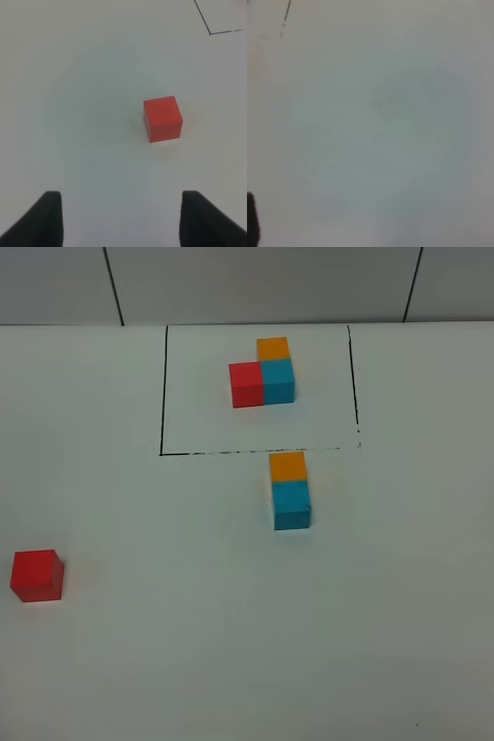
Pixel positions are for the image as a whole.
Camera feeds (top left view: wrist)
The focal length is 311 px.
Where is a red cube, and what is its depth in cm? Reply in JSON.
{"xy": [162, 118], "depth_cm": 36.3}
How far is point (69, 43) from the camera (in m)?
0.510
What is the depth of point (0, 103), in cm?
44.0
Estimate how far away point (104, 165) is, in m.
0.377
